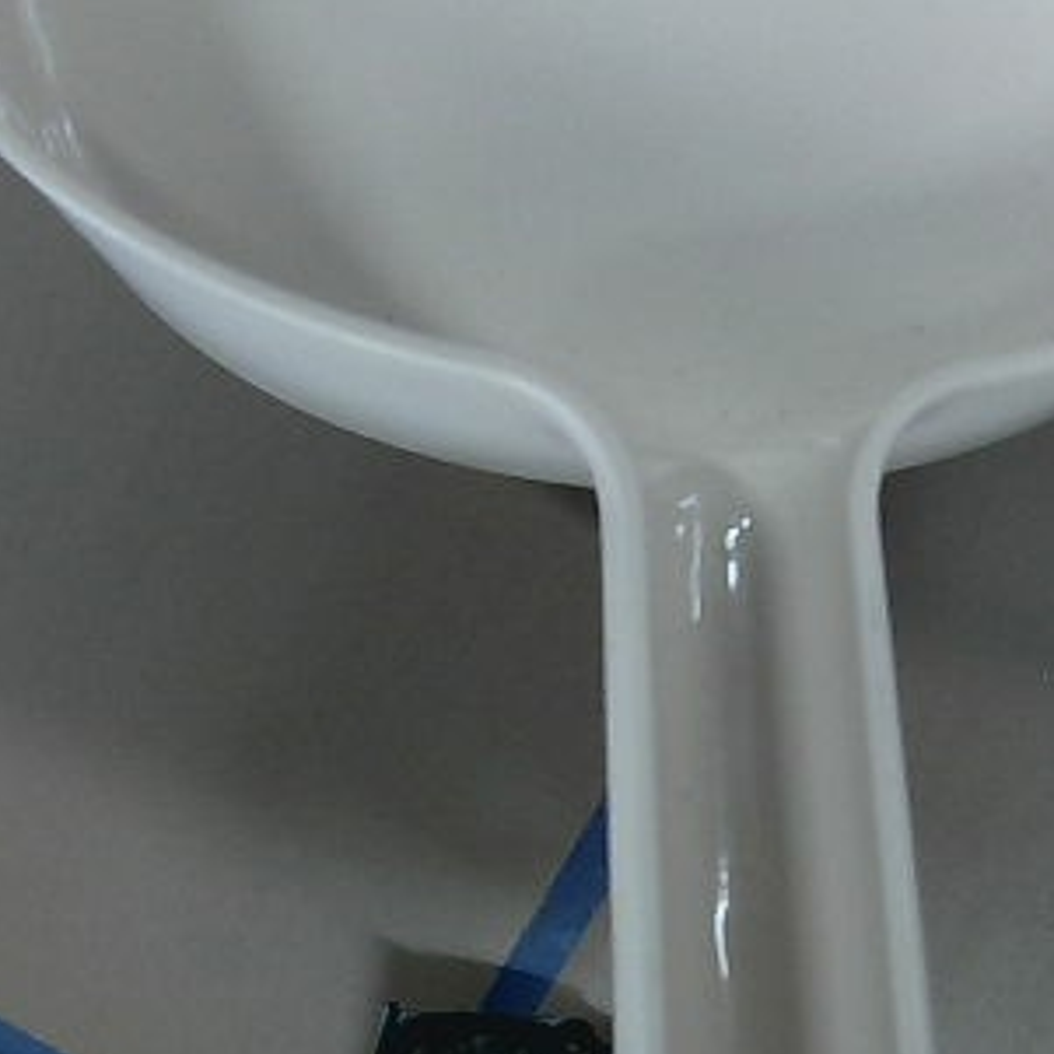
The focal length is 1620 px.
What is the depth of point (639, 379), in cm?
21.2
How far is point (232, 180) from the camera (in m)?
0.21
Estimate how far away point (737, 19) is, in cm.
21.6
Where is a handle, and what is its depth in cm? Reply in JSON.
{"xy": [772, 1038], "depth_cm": 15.1}
